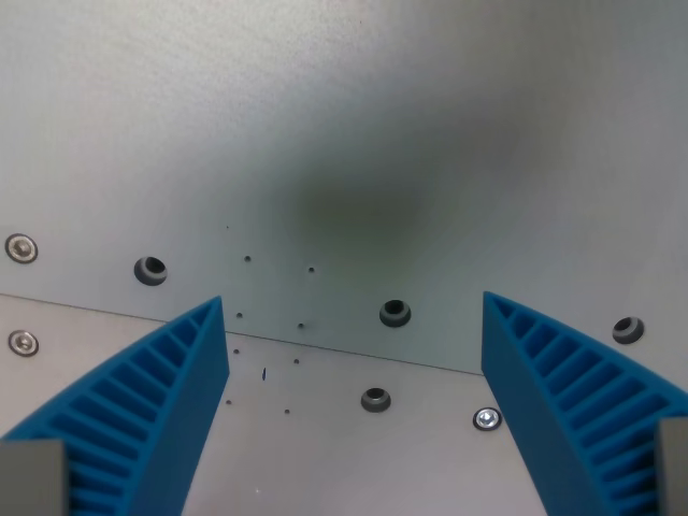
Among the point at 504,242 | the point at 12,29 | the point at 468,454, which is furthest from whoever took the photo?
the point at 468,454

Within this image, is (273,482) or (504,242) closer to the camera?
(504,242)

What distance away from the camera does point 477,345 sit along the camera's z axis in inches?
15.20

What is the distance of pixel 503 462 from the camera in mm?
428

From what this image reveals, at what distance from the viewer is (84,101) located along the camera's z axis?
324 millimetres

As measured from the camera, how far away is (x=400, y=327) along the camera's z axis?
0.38m

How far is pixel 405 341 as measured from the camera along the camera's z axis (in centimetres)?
38.5

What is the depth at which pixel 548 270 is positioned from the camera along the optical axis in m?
0.37

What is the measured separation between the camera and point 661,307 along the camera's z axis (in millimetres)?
379

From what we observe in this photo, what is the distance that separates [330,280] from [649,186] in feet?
0.58

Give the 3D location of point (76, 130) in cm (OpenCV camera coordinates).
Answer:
(-13.5, -7.1, 33.0)

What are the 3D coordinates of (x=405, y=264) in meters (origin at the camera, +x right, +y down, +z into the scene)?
(0.034, -0.004, 0.363)

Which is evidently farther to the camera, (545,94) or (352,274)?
(352,274)

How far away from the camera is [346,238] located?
356 millimetres

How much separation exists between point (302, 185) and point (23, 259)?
6.28 inches

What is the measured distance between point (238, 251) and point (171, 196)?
45 mm

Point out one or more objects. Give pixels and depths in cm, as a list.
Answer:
- grey metal table [355,129]: 33.0 cm

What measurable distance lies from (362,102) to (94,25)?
0.431 ft
